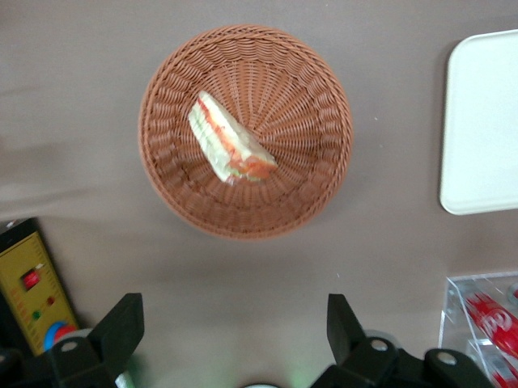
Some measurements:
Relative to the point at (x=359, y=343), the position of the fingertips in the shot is higher.
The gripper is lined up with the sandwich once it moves 2.2cm left and 7.4cm up.
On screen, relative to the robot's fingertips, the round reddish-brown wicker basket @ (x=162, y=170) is higher.
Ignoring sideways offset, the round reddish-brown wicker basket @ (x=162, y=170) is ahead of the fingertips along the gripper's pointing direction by 30.5cm.
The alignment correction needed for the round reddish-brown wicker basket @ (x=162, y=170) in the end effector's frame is 13.0cm left and 4.4cm up.
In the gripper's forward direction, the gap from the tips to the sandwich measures 22.0cm.
